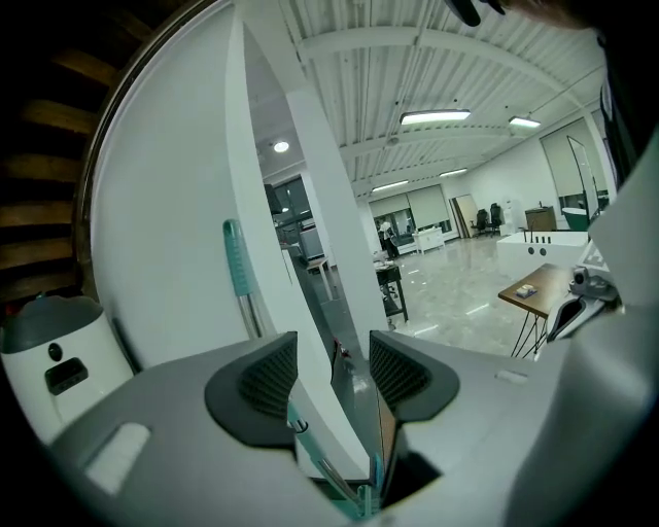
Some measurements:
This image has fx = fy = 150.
Measure the surface at [409, 292] to the grip at [238, 262], straight line.
3.05m

Measure the surface at [400, 198] to the surface at [445, 260], straight line.
2.28m

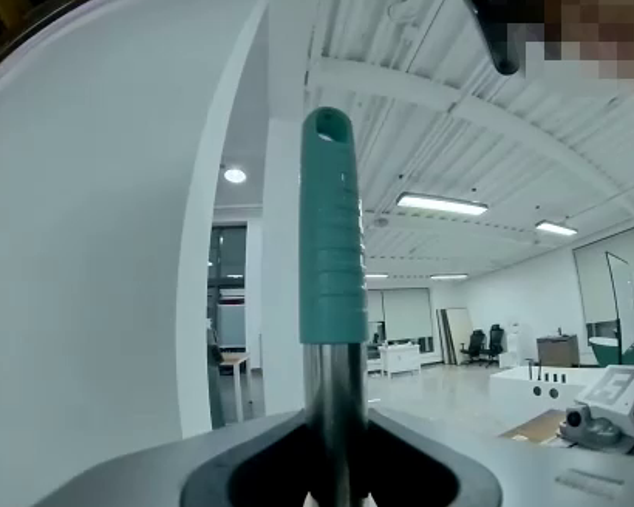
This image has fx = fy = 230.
Measure the surface at [282, 377] to the surface at [186, 303], straight line.
0.87m

Measure the surface at [141, 198] to the surface at [181, 291], straight line.
0.14m

